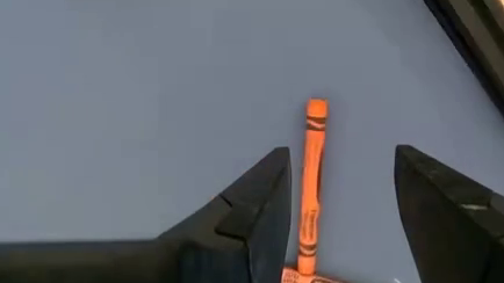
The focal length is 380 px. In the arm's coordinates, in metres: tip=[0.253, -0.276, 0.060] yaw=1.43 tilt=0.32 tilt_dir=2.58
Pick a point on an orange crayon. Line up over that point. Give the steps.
Orange crayon: at (310, 171)
Where the gripper would land: (311, 133)
Gap right in the image ~ -0.001 m
Gap up in the image ~ -0.017 m
Image right, in the arm's axes = (cos(yaw), sin(yaw)) = (cos(1.43), sin(1.43)) = (0.140, 0.990)
Image up, in the arm's axes = (-sin(yaw), cos(yaw)) = (-0.990, 0.140)
Move = gap right * image right + gap up * image up = -0.001 * (0.140, 0.990) + (-0.017) * (-0.990, 0.140) = (0.017, -0.003) m
New position = tip + move = (0.253, -0.276) + (0.017, -0.003) = (0.270, -0.279) m
Length of the move = sqrt(0.017**2 + (-0.003)**2) = 0.017 m
Lined up before moving (within 0.02 m)? 0.017 < 0.02, so yes
